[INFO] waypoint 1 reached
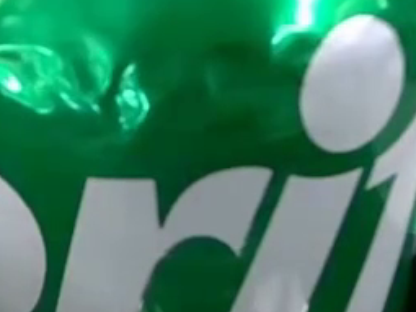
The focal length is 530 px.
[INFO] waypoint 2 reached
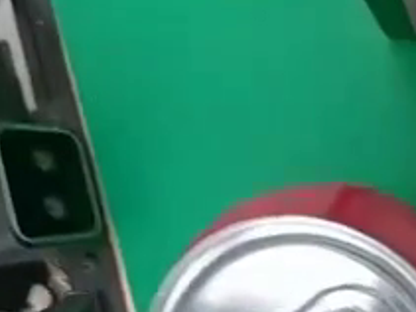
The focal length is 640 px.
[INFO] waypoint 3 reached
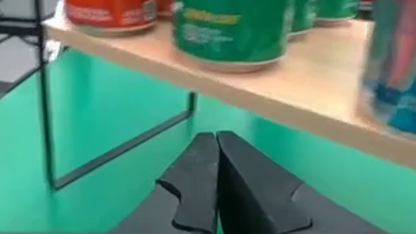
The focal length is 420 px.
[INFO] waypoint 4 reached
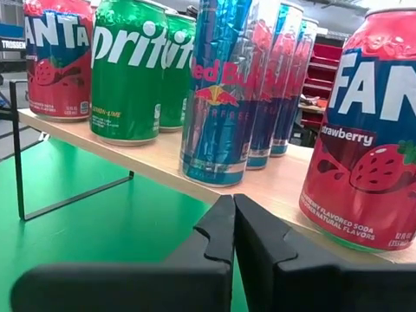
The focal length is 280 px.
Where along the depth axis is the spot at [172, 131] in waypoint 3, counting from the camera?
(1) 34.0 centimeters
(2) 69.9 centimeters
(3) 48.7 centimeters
(3) 48.7 centimeters

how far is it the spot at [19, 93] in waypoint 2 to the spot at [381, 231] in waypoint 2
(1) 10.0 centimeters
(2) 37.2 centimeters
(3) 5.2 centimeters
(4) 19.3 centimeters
(4) 19.3 centimeters

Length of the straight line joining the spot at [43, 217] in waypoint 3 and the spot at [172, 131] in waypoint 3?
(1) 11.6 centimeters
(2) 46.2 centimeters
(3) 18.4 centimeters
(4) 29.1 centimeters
(3) 18.4 centimeters

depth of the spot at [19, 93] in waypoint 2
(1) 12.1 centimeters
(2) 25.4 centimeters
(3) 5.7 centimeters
(2) 25.4 centimeters

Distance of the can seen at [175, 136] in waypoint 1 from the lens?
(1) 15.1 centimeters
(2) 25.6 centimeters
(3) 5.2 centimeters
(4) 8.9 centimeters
(3) 5.2 centimeters

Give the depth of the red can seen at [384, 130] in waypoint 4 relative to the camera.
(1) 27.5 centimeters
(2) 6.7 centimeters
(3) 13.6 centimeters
(3) 13.6 centimeters

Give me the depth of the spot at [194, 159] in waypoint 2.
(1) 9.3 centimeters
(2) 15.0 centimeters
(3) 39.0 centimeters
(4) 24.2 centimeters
(4) 24.2 centimeters

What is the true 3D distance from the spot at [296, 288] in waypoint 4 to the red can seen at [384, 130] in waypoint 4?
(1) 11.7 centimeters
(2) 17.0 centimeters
(1) 11.7 centimeters

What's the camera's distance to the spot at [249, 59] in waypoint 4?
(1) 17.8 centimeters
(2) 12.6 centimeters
(1) 17.8 centimeters

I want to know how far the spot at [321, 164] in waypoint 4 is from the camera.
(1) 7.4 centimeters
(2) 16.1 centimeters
(2) 16.1 centimeters

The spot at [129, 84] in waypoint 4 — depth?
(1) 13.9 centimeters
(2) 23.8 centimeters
(2) 23.8 centimeters

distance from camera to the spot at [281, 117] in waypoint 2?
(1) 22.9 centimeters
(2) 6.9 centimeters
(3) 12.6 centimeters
(1) 22.9 centimeters

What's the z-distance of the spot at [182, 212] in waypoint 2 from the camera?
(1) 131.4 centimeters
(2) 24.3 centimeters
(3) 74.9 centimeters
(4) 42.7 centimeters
(2) 24.3 centimeters

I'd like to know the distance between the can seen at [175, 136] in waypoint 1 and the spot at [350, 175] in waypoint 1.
2.0 centimeters.

